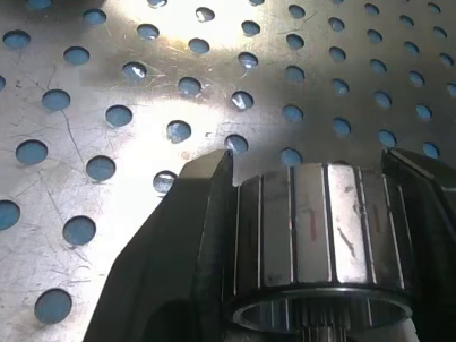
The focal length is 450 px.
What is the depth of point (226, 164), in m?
0.10
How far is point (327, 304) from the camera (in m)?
0.09
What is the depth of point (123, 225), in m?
0.11
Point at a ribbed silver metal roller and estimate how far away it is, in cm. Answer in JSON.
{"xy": [319, 270], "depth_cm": 7.1}
